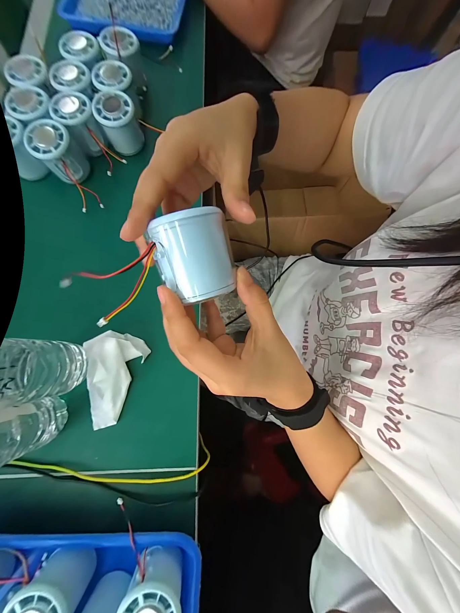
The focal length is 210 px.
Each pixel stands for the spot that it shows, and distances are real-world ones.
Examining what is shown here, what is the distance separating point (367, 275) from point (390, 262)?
9.4 cm

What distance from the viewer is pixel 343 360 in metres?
0.26

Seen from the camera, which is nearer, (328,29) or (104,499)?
(104,499)

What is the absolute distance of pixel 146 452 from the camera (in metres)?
0.27

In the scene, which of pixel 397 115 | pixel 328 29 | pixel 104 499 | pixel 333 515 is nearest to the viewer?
pixel 397 115

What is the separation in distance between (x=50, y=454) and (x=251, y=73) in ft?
2.91

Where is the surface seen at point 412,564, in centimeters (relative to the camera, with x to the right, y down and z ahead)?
(13.9, 19.7, 16.3)

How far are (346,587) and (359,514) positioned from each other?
293 mm

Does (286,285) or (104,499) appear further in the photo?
(286,285)

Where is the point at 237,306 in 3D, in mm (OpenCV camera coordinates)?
(16, 0, 424)

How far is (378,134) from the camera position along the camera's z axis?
0.22m

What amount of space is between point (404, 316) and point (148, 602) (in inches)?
13.60

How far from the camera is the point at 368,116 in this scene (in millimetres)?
227

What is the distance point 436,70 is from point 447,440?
302 millimetres

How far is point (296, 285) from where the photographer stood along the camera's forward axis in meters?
0.41

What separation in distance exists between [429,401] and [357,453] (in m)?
0.12

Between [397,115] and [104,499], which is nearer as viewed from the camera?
[397,115]

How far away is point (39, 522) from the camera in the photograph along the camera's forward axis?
0.807 ft

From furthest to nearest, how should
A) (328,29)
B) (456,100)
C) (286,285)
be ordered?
(328,29) > (286,285) > (456,100)

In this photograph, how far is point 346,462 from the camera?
238mm

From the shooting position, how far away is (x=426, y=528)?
6.36 inches

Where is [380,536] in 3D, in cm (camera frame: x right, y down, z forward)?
(12.8, 19.6, 18.0)

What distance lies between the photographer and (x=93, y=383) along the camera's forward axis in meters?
0.28
